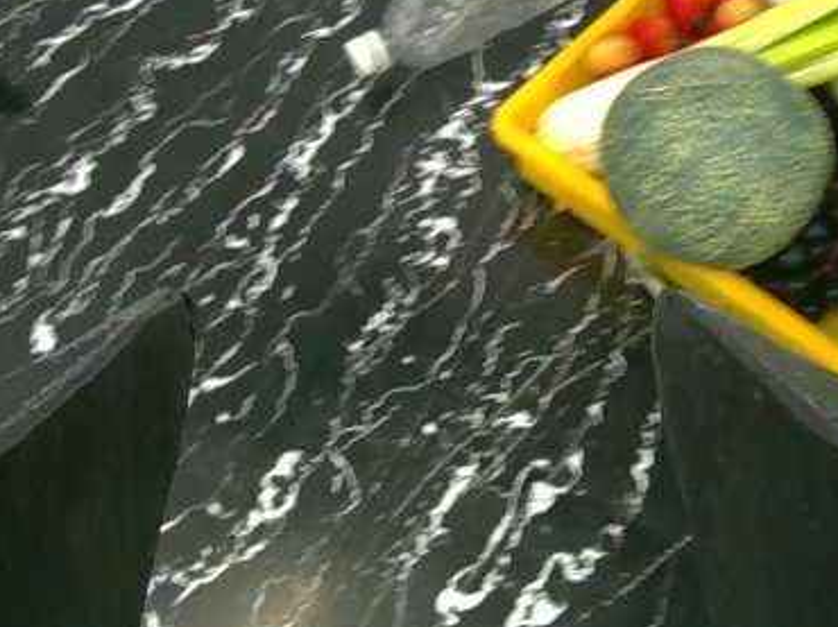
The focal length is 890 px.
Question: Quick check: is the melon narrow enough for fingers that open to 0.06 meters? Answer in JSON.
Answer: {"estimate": false}

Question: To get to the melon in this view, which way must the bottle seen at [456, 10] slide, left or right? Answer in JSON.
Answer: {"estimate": "right"}

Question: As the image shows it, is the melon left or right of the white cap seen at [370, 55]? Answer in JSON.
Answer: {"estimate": "right"}

